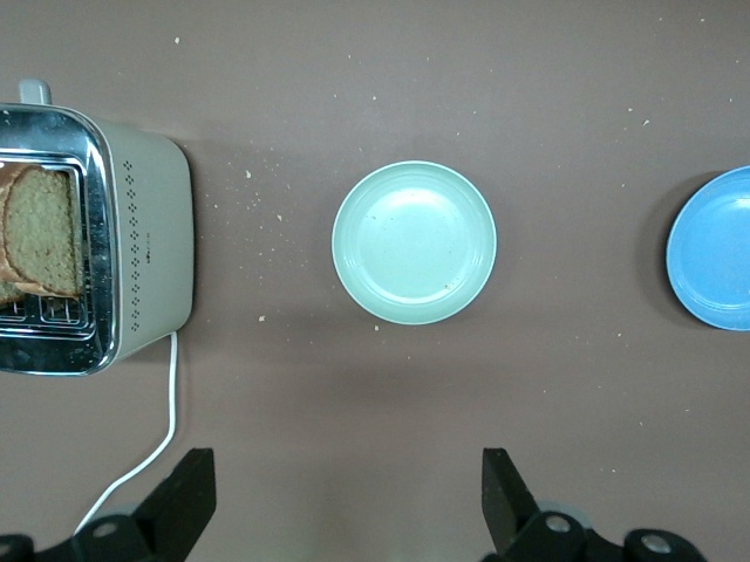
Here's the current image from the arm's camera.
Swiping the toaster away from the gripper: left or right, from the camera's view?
Left.
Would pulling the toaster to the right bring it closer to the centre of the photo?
Yes.
